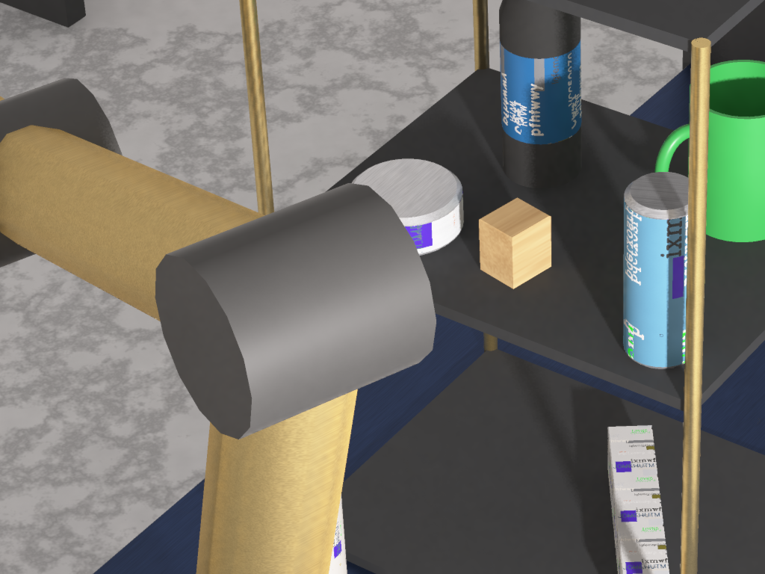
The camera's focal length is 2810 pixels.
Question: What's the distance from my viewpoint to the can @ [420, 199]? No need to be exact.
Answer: 2.1 m

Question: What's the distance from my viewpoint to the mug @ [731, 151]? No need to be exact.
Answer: 2.0 m

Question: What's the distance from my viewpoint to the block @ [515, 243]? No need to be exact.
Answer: 2.0 m

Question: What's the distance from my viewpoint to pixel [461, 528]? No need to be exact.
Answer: 2.2 m

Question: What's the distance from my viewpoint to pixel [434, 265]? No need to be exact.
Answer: 2.0 m

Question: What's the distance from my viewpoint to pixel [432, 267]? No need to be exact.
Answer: 2.0 m

